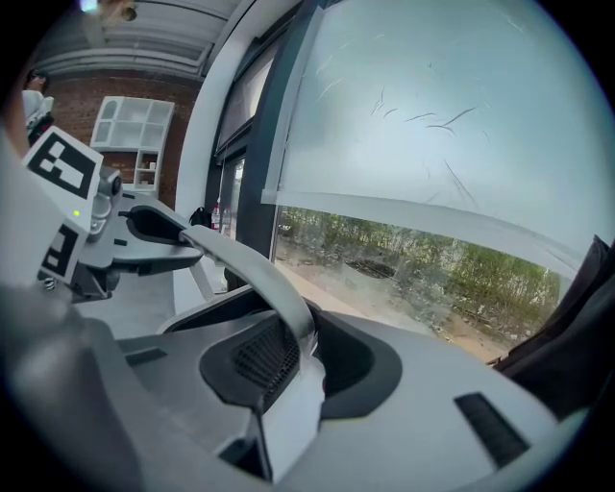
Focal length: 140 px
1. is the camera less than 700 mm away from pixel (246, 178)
yes
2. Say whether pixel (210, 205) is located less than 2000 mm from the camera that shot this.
yes
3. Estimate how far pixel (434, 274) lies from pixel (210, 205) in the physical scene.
1412 mm
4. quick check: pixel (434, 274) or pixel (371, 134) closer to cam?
pixel (434, 274)
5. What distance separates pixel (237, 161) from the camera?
828 mm
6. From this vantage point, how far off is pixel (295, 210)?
478 mm
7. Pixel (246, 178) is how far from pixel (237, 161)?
559 mm
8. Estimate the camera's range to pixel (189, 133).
791 mm
